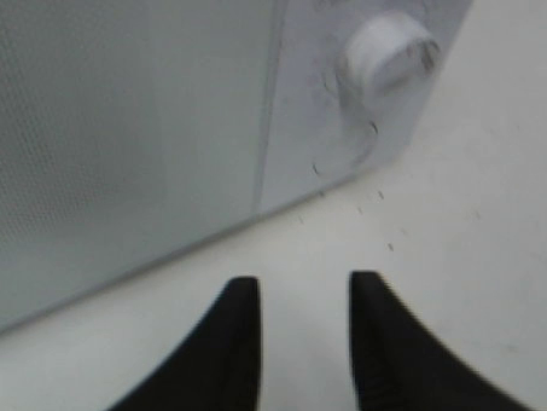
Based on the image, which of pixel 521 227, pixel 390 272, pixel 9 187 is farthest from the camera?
pixel 521 227

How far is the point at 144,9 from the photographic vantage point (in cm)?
17.3

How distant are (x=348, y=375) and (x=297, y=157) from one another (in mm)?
101

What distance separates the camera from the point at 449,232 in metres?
0.324

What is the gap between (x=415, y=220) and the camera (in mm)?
328

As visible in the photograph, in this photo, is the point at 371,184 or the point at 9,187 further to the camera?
the point at 371,184

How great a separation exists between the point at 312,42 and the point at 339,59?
1.9 centimetres

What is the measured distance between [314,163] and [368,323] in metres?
0.190

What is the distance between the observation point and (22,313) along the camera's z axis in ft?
0.832

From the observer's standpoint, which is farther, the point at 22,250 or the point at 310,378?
the point at 310,378

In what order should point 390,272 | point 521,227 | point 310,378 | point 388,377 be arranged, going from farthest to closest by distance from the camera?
point 521,227 → point 390,272 → point 310,378 → point 388,377

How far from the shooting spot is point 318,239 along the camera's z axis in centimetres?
31.2

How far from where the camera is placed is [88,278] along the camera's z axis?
0.258 meters

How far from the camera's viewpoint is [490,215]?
1.093ft

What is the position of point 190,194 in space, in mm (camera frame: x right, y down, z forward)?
(-34, -5, 249)

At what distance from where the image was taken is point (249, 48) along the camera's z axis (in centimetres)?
20.7

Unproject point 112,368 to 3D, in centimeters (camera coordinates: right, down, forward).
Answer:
(-6.9, 7.0, 26.4)

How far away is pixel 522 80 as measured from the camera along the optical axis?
40.9 cm

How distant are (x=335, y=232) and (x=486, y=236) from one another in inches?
3.32

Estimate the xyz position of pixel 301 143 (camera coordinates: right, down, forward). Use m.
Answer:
(0.012, -0.028, 0.265)

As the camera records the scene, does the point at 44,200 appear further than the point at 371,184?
No

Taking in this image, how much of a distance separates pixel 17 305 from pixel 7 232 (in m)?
0.048

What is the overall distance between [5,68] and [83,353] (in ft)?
0.473
